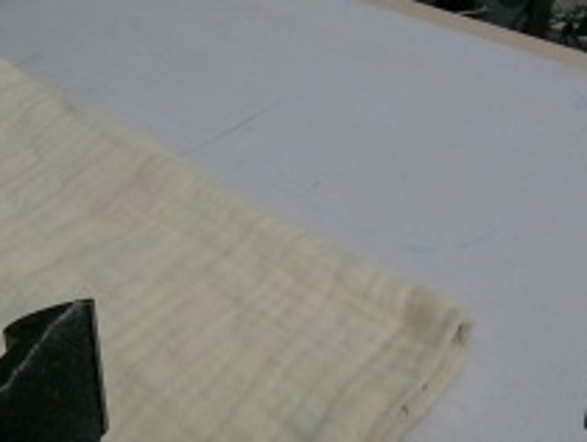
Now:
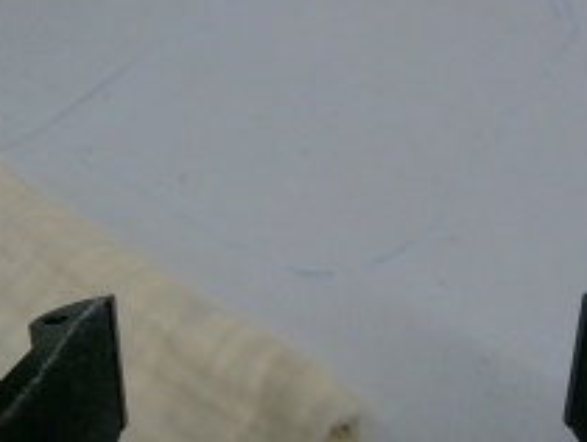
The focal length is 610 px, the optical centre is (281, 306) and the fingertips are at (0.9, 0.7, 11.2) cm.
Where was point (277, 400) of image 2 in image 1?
[418, 312]
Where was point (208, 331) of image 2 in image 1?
[363, 271]
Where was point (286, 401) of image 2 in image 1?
[426, 311]
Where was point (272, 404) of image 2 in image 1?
[414, 315]
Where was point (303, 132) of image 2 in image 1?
[404, 162]
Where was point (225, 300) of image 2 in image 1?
[365, 256]
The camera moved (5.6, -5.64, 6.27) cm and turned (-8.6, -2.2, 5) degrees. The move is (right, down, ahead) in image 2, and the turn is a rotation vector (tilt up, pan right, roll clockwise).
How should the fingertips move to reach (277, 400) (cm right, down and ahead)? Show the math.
In image 1: (418, 312)
Lens distortion: small
Corrected for the turn = (418, 312) rotated by (8.6, 2.2, -5) degrees = (441, 206)
Shift in y = 206 - 400 = -194 px
Pixels from centre = 206 - 306 = -100 px
Depth = (focal length * move down - pixels from centre * move ahead) / shift = (610 * (-5.64) - (-100) * 6.27) / (-194) = (-3440.4 - (-627)) / (-194) = -2813.4 / (-194) = 14.5 cm
Right of the camera = (x - centre x) * depth / focal length = (277 - 281) * 14.5 / 610 = -0.1 cm
Down from the camera = (y - centre y) * depth / focal length = (400 - 306) * 14.5 / 610 = 2.2 cm
Offset = (right, down, depth) - fingertips = (-0.1, 2.2, 14.5) - (0.9, 0.7, 11.2) = (-1.0, 1.5, 3.3) cm
Would closing now pinch that exact spot? no
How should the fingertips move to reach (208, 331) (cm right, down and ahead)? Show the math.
In image 1: (363, 271)
Lens distortion: small
Corrected for the turn = (363, 271) rotated by (8.6, 2.2, -5) degrees = (381, 169)
Shift in x = 381 - 208 = 173 px
Pixels from centre = 381 - 281 = 100 px
Depth = (focal length * move right - pixels from centre * move ahead) / shift = (610 * 5.6 - 100 * 6.27) / 173 = (3416 - 627) / 173 = 2789 / 173 = 16.1 cm
Right of the camera = (x - centre x) * depth / focal length = (208 - 281) * 16.1 / 610 = -1.9 cm
Down from the camera = (y - centre y) * depth / focal length = (331 - 306) * 16.1 / 610 = 0.7 cm
Offset = (right, down, depth) - fingertips = (-1.9, 0.7, 16.1) - (0.9, 0.7, 11.2) = (-2.8, 0.0, 4.9) cm
Would closing now pinch that exact spot? no
